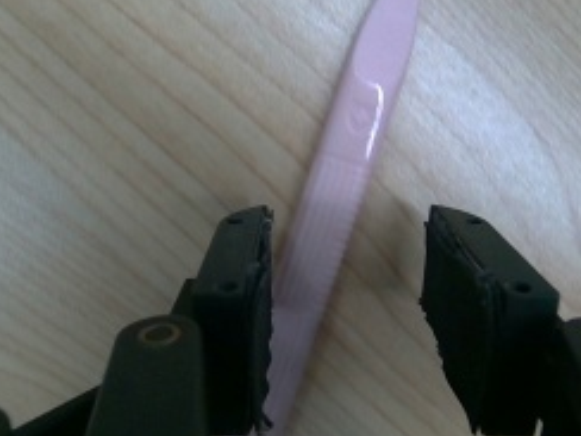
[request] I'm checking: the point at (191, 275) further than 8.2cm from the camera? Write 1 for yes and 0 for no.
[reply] 1
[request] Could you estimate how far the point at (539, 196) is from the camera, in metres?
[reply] around 0.116m
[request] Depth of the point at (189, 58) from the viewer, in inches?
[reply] around 4.5in
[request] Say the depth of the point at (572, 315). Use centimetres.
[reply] around 12.1cm
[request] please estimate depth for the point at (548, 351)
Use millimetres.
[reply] around 70mm
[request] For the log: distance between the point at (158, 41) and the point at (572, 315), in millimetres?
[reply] around 114mm
